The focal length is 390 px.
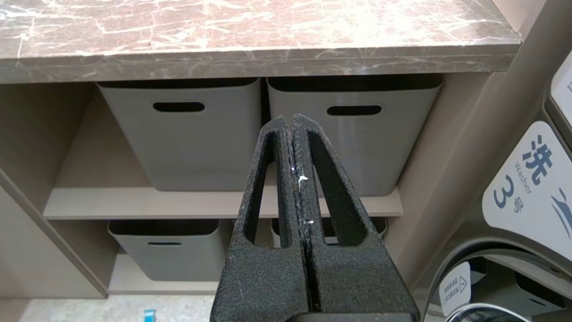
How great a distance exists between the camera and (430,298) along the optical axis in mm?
663

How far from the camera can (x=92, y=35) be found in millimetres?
422

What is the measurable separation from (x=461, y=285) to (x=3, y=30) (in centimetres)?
65.6

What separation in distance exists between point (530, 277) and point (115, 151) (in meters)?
0.795

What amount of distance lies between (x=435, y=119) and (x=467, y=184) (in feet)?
0.352

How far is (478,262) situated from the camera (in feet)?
1.660

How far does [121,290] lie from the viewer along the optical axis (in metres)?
1.082

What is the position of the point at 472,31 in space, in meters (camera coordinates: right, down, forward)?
(0.203, -0.141, 0.430)

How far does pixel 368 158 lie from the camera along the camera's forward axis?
686mm

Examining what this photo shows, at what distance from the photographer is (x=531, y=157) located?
1.336 ft

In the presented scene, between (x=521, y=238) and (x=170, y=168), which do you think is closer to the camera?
(x=521, y=238)

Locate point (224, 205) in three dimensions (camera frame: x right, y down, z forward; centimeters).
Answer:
(-12.5, 8.8, 78.9)

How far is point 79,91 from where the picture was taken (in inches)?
35.67

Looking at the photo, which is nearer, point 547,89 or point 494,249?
point 547,89

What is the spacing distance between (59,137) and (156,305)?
551 mm

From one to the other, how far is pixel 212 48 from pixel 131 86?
0.703ft

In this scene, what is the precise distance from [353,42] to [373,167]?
1.096 feet

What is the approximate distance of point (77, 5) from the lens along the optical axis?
1.515 feet

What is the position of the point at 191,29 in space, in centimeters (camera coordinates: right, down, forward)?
(-10.7, -14.9, 42.8)

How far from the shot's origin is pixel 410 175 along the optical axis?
2.379 feet

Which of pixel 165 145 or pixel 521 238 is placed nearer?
pixel 521 238

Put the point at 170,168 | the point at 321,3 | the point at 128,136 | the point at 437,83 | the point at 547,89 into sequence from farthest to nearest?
the point at 170,168 → the point at 128,136 → the point at 437,83 → the point at 321,3 → the point at 547,89

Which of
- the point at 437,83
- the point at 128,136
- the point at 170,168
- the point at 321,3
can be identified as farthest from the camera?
the point at 170,168
